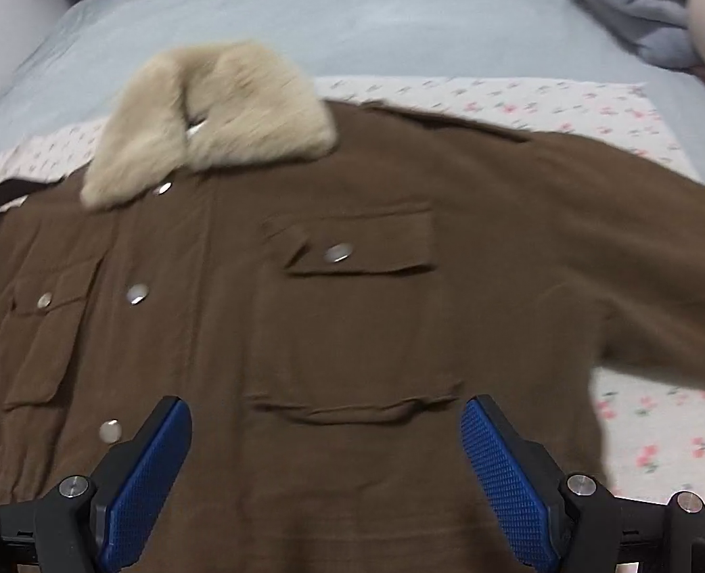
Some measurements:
<question>how far pixel (497, 111) from pixel (36, 270)
a) 831 millimeters
b) 1467 millimeters
c) 266 millimeters
d) 470 millimeters</question>
<answer>d</answer>
<question>Could you estimate how far pixel (36, 270) is from the camera?
a) 295 millimeters
b) 158 millimeters</question>
<answer>a</answer>
<question>Is pixel (599, 149) nearer to the point the photo was taken from than pixel (497, 111)?
a) No
b) Yes</question>
<answer>b</answer>
<question>How far is pixel (78, 172) located from pixel (153, 239)?
a) 171 millimeters
b) 308 millimeters</question>
<answer>a</answer>
